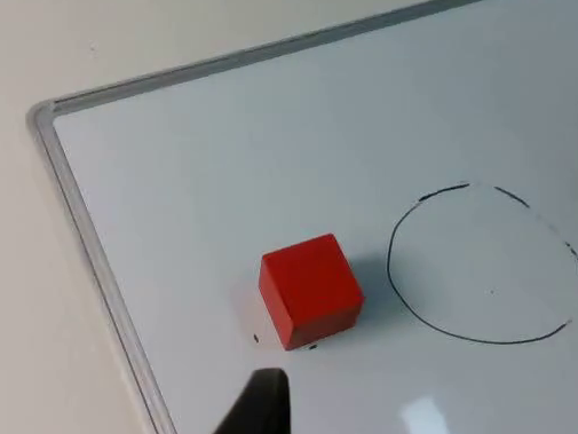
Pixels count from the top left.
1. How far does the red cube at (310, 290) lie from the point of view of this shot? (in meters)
0.422
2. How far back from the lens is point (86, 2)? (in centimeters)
60.6
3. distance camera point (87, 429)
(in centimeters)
42.5
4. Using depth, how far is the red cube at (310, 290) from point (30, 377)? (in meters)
0.178
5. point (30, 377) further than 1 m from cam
no
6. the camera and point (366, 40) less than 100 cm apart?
yes
